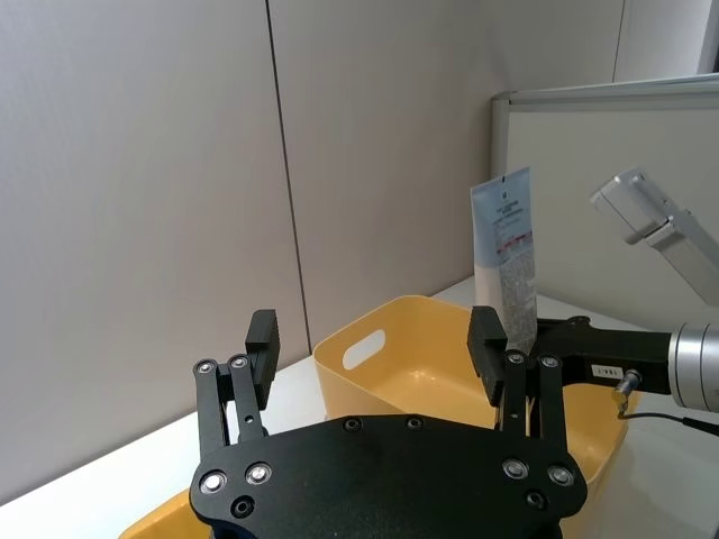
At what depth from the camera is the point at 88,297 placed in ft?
1.518

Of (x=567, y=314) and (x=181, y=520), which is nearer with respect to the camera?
(x=181, y=520)

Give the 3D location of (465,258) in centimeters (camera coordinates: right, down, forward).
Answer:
(23.0, -2.6, 94.7)

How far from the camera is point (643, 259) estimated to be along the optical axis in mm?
712

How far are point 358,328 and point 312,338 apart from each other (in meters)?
0.182

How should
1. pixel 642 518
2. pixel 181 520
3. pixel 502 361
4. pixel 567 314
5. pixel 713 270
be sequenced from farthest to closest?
pixel 567 314, pixel 642 518, pixel 181 520, pixel 713 270, pixel 502 361

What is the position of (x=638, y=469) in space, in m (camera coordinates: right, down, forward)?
(0.308, 0.219, 0.480)

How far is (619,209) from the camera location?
28.6 centimetres

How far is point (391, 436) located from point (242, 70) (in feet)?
1.616

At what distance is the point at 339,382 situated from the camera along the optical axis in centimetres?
44.7

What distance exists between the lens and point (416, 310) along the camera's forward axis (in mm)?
609

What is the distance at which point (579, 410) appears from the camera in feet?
1.609

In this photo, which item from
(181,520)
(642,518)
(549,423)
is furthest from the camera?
(642,518)

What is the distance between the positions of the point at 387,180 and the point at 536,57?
0.445 m

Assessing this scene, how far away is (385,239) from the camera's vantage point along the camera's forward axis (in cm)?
76.2

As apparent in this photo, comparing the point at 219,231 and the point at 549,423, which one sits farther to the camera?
the point at 219,231

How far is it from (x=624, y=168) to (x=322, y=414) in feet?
1.939

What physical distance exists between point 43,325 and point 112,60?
10.61 inches

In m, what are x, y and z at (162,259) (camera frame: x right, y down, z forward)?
(-0.227, -0.012, 0.509)

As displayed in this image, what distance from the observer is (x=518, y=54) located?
0.832m

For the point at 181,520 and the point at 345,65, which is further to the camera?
the point at 345,65

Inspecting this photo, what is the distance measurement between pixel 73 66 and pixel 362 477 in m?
0.457

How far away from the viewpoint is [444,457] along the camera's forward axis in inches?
4.54
